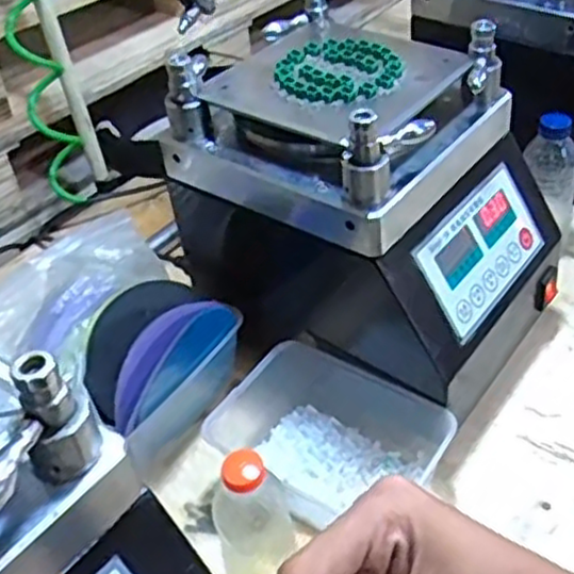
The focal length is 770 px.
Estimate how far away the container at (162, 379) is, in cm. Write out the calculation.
Opposite edges: (238, 310), (126, 445)
Physical size ≈ 14.7 cm
Apparent size = sqrt((238 - 126)^2 + (445 - 310)^2) = 175 px
Depth = focal length * physical size / apparent size = 770 * 14.7 / 175 = 64.7 cm
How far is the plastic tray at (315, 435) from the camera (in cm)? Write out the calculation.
Opposite edges: (272, 348), (427, 481)
Physical size ≈ 16.6 cm
Apparent size = sqrt((427 - 272)^2 + (481 - 348)^2) = 204 px
Depth = focal length * physical size / apparent size = 770 * 16.6 / 204 = 62.7 cm
